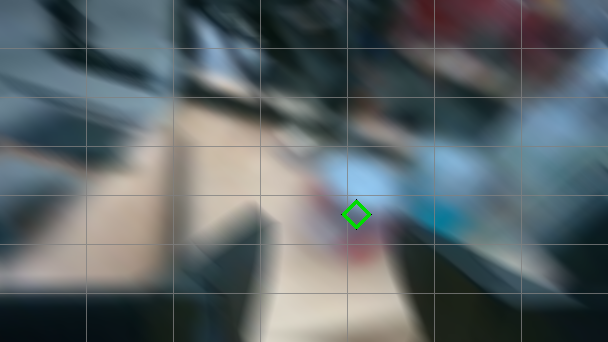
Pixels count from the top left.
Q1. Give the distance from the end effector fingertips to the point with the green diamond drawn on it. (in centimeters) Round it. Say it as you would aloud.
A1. fourteen centimetres

